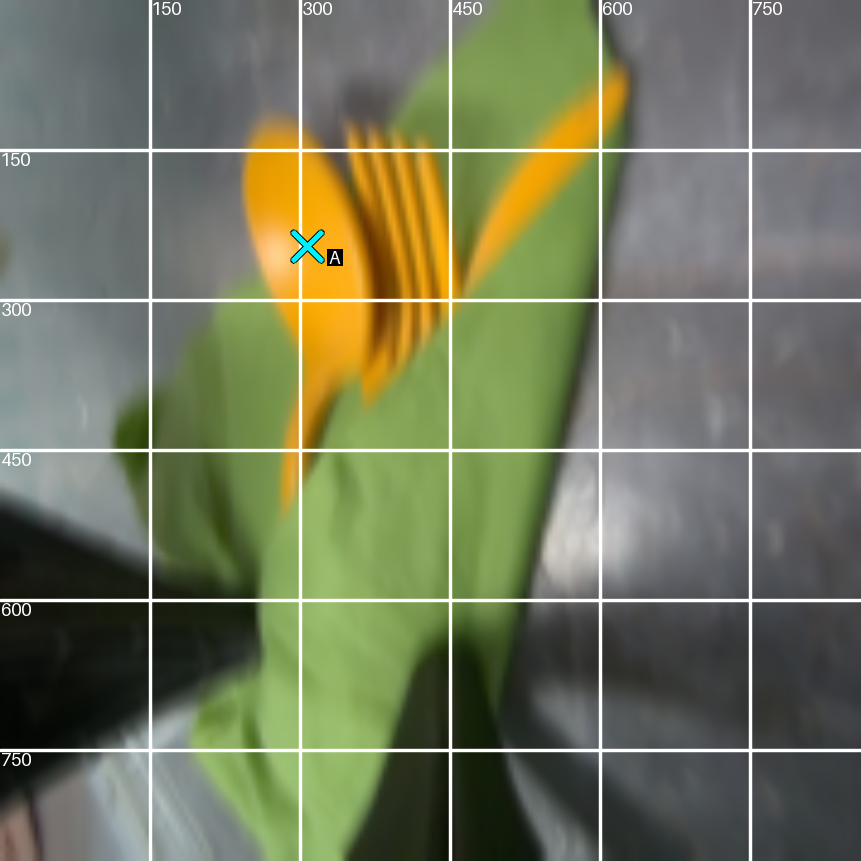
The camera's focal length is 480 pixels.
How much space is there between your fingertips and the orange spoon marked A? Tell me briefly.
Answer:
Around 8.5 centimeters, I'd say.
